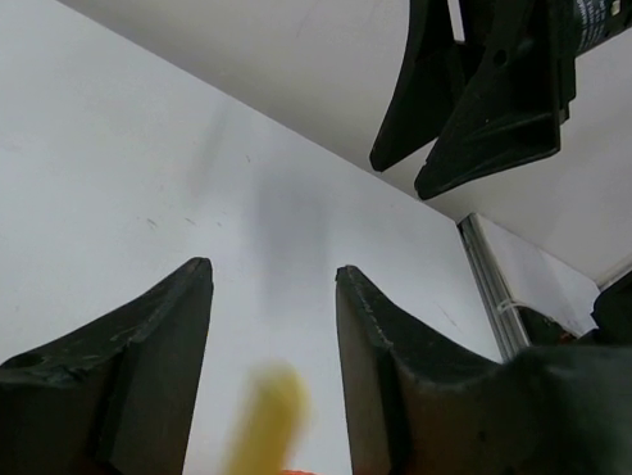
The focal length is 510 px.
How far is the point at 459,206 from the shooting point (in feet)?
2.63

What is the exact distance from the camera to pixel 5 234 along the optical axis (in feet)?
1.05

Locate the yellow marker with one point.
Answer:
(259, 438)

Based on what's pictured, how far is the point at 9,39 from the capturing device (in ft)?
1.52

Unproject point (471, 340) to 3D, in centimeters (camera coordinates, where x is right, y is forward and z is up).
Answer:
(16.7, 55.7, -11.1)

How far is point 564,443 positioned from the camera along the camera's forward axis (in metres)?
0.03

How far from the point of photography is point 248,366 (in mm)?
362

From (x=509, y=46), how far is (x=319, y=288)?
0.928ft

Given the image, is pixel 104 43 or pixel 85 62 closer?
pixel 85 62

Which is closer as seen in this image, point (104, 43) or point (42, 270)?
point (42, 270)

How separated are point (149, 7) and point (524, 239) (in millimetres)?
668

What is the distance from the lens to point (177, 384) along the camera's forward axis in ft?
0.36

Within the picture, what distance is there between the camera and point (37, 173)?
371 millimetres

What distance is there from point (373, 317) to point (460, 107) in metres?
0.19

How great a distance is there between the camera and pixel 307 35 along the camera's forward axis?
644 mm

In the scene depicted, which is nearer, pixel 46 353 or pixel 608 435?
pixel 608 435

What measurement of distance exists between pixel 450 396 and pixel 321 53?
26.13 inches

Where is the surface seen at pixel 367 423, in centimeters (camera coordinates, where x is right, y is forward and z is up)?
(0.9, 9.2, -3.3)
